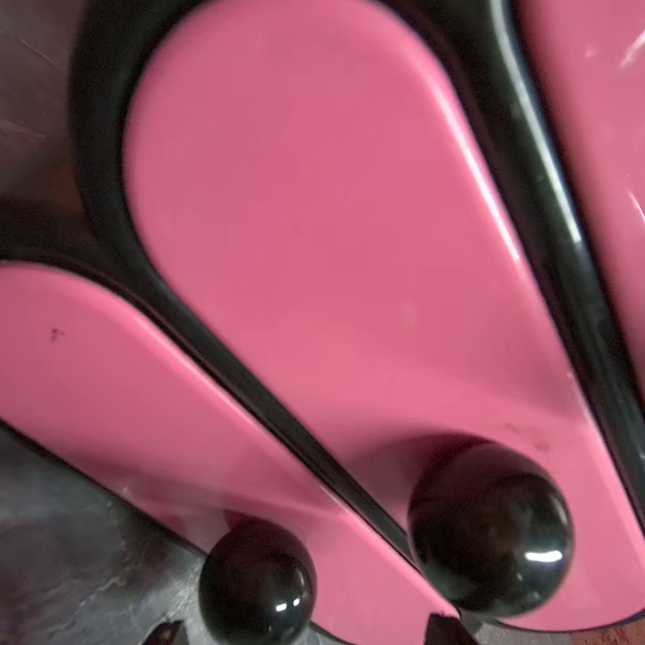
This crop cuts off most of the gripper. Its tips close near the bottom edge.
the black knob at (257, 584) camera range (inches): 4
